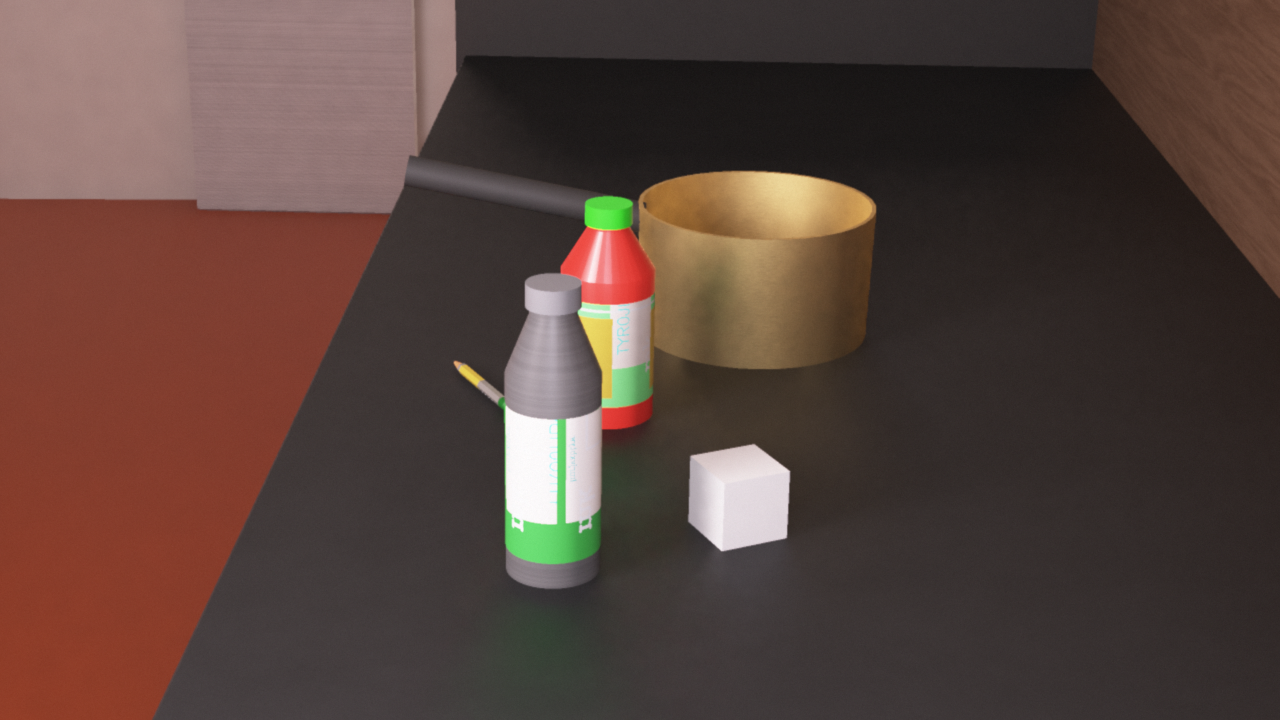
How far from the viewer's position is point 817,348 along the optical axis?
1412 mm

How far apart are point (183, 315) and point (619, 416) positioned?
2225 mm

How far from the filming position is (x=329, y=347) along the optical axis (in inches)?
56.36

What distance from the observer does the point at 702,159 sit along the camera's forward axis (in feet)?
6.270

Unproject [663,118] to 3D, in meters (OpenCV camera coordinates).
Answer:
(0.024, -0.245, 2.053)

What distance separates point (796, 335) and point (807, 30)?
960 millimetres

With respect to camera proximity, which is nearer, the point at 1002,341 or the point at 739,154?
the point at 1002,341

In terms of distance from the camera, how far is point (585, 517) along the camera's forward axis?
3.572ft

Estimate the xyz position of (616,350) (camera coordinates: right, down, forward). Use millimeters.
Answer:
(-15, -6, 1284)

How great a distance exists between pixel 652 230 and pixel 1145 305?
401 millimetres

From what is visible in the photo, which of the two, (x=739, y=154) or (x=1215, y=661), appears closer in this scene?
(x=1215, y=661)

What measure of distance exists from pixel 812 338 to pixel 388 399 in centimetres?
29.7

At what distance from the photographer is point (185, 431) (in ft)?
9.632

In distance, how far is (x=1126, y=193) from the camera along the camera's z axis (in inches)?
71.97

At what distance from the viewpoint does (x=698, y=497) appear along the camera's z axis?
3.806ft

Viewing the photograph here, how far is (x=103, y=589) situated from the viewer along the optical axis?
2.478m

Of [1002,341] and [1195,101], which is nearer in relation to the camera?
[1002,341]
